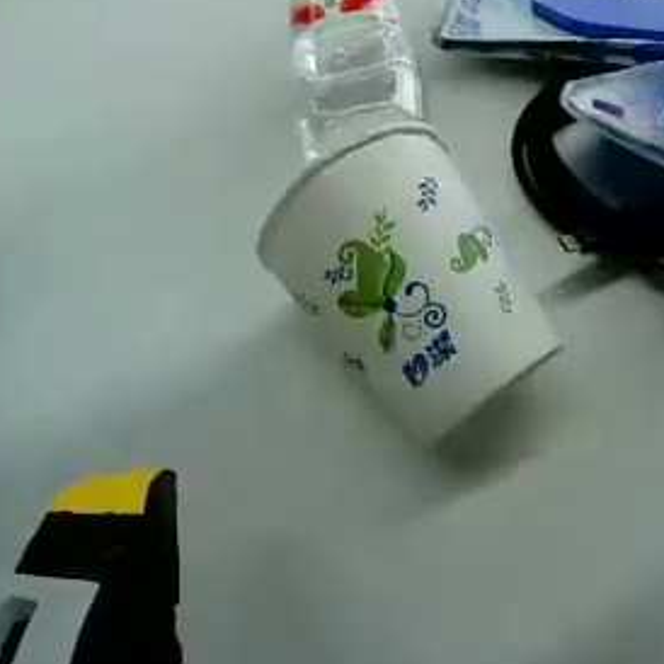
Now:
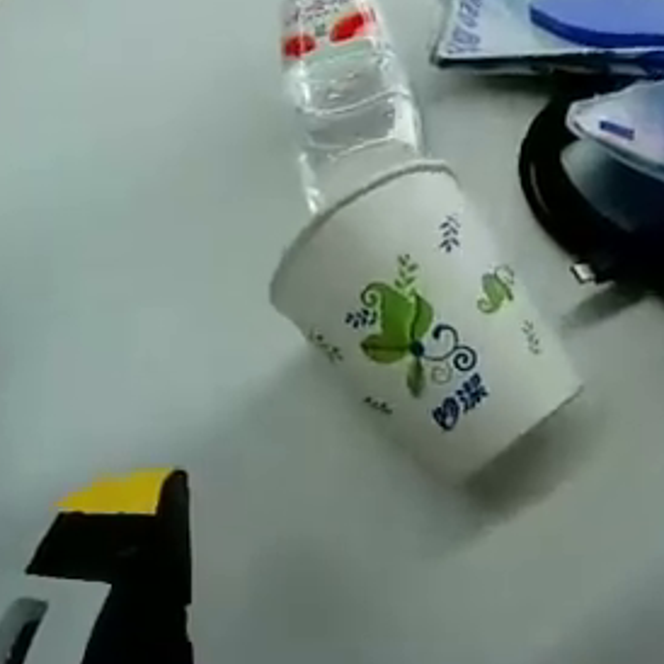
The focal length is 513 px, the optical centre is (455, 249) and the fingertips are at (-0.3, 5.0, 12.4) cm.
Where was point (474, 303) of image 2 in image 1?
[448, 262]
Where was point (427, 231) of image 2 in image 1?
[406, 190]
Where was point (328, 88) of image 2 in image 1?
[335, 55]
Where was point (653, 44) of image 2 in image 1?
[647, 38]
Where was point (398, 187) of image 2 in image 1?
[382, 147]
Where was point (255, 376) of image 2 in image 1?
[239, 333]
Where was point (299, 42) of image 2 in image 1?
[309, 11]
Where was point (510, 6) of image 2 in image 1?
out of view
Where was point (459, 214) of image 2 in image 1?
[438, 175]
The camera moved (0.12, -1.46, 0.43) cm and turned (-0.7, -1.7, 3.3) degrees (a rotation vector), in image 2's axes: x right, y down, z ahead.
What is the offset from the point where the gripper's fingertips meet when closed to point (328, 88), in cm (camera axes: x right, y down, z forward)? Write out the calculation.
In image 1: (335, 55)
Lens distortion: too large to triangulate
Depth by eye ≈ 18.9 cm
Right of the camera ≈ -4.9 cm
Down from the camera ≈ -6.3 cm
From the fingertips = (right, down, depth) - fingertips = (-4.9, -6.3, 18.9) - (-0.3, 5.0, 12.4) = (-4.6, -11.3, 6.5) cm
Between the fingers? no
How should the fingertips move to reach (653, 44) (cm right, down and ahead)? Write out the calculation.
In image 1: (647, 38)
Lens distortion: too large to triangulate
Depth by eye ≈ 22.7 cm
Right of the camera ≈ 9.8 cm
Down from the camera ≈ -10.1 cm
From the fingertips = (right, down, depth) - fingertips = (9.8, -10.1, 22.7) - (-0.3, 5.0, 12.4) = (10.1, -15.1, 10.3) cm
Between the fingers? no
